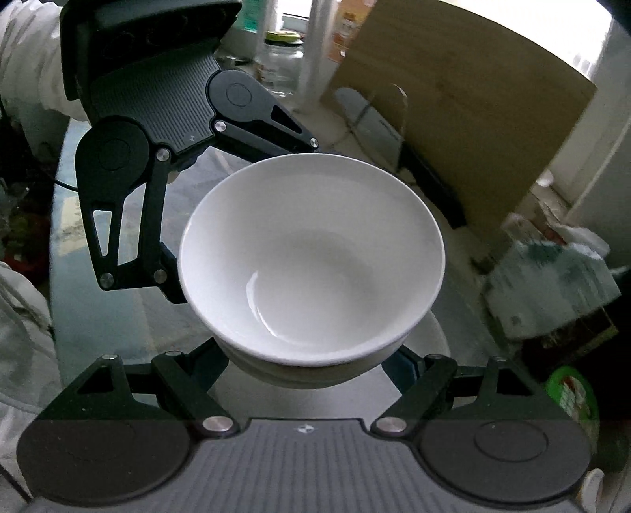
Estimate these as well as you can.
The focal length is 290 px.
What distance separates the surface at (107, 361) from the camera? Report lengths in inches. 3.0
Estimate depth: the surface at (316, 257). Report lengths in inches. 6.0
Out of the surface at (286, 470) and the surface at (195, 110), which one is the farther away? surface at (195, 110)
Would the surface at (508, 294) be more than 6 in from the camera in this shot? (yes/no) yes
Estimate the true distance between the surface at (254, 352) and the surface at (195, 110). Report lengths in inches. 5.4
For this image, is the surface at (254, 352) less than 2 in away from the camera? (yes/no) no
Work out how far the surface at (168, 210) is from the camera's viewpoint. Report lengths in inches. 12.6
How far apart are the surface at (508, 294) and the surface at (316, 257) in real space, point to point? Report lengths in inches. 9.9
